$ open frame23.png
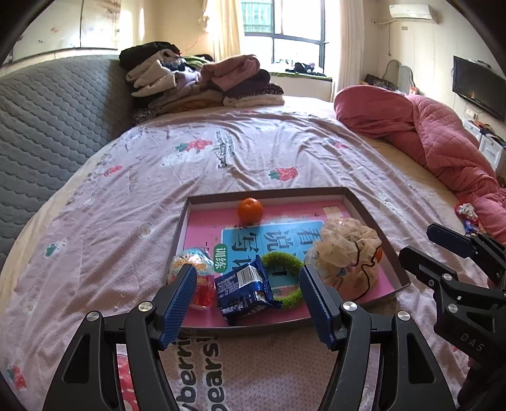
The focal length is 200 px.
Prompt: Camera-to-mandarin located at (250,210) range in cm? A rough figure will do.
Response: 30cm, roughly.

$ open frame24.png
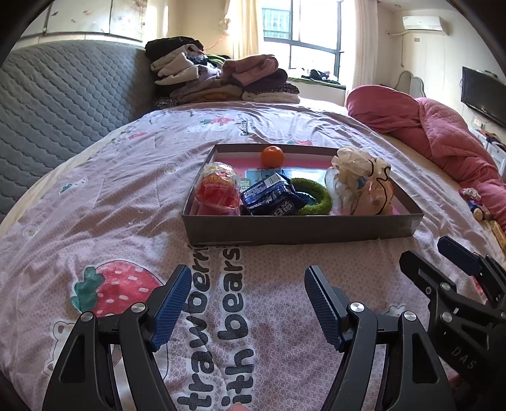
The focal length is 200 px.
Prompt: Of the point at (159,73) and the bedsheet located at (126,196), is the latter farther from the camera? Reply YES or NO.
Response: NO

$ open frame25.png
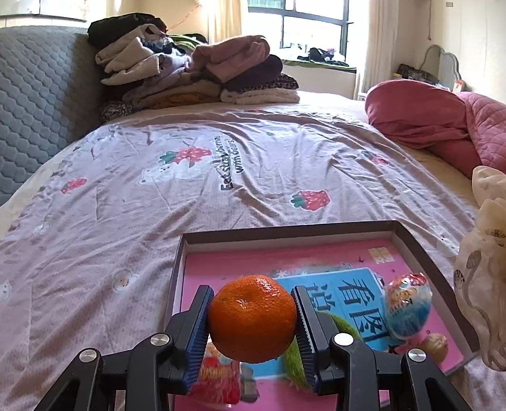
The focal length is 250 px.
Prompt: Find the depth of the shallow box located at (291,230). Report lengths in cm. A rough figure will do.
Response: 31cm or so.

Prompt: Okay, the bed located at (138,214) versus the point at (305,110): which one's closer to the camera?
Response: The bed located at (138,214) is the nearer one.

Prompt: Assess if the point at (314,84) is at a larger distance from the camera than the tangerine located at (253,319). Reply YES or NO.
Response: YES

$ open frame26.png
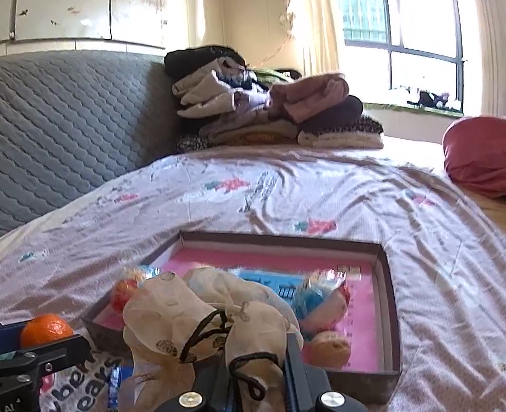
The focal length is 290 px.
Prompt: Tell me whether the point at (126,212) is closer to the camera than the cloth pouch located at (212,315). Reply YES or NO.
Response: NO

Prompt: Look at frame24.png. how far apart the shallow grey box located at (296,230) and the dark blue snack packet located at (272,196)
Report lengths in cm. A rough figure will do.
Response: Roughly 4cm in a straight line.

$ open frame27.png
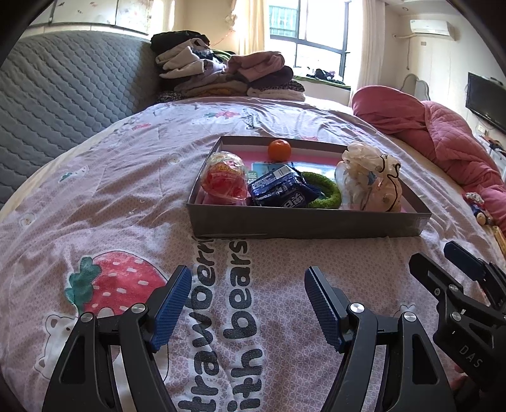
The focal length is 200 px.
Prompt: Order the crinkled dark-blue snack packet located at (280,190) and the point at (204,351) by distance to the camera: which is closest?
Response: It's the point at (204,351).

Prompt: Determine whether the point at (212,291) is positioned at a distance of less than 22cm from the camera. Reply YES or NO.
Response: YES

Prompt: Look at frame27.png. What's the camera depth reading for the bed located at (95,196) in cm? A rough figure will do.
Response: Approximately 22cm.

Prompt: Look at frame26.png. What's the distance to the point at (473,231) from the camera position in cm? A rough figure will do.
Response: Close to 43cm.

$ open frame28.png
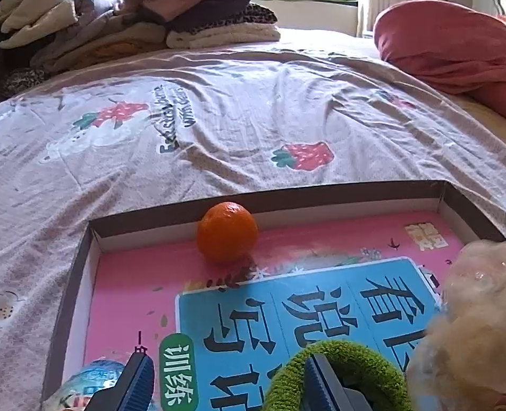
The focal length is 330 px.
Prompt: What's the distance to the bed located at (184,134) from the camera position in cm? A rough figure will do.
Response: The camera is 38cm from the bed located at (184,134).

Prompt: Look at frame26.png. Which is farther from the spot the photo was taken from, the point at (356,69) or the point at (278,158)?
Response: Farther: the point at (356,69)

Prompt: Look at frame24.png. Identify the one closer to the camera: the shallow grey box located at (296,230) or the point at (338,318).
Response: That's the point at (338,318).

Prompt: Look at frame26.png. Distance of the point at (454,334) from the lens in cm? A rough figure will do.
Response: Its depth is about 22cm.

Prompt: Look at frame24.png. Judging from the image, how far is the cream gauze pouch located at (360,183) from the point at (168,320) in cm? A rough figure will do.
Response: 22cm

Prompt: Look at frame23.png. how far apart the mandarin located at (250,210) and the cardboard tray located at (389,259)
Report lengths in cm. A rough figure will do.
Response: Estimated: 23cm.

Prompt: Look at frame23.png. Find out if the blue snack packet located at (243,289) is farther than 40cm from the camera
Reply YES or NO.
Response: NO

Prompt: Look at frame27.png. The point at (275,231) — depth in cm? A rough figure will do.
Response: 18cm from the camera.

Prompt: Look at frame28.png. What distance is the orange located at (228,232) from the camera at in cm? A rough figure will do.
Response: Looks like 20cm.

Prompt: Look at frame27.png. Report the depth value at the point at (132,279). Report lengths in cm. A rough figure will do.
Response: It's about 13cm away.

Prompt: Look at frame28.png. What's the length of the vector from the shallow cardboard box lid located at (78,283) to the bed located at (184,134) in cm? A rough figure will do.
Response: Close to 24cm.

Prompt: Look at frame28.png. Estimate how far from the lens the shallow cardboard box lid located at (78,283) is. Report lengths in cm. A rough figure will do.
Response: That's 18cm.

